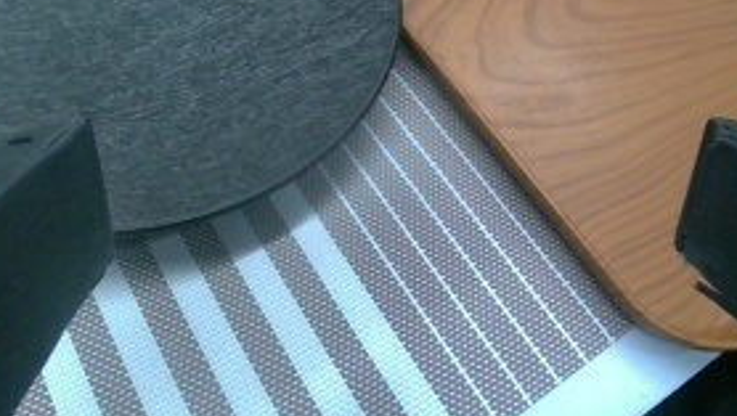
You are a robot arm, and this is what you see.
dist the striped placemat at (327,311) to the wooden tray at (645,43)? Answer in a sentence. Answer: Between the striped placemat at (327,311) and the wooden tray at (645,43), the distance is 18.5 centimeters.
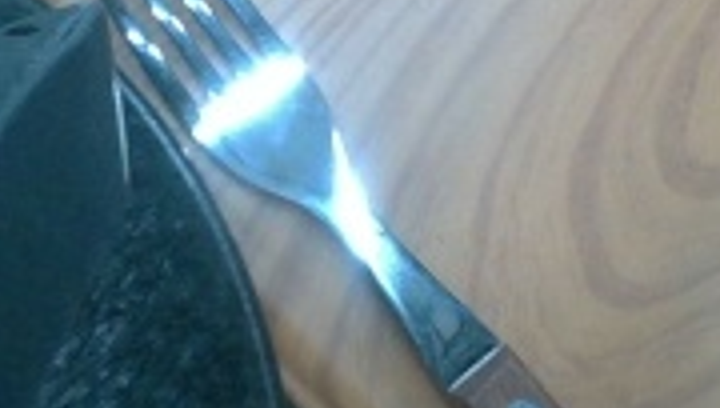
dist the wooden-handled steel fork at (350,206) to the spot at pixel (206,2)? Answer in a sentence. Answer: Between the wooden-handled steel fork at (350,206) and the spot at pixel (206,2), the distance is 4.7 centimeters.
